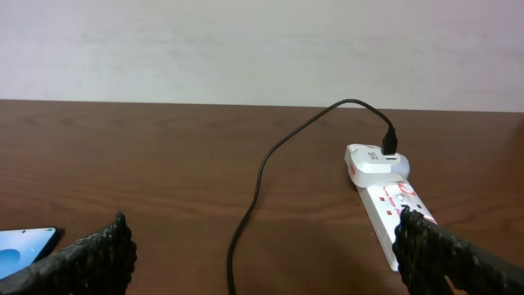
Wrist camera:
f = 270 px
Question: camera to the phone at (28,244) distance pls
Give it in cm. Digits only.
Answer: 28.1

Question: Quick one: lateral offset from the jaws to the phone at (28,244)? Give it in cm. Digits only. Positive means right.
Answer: -24.8

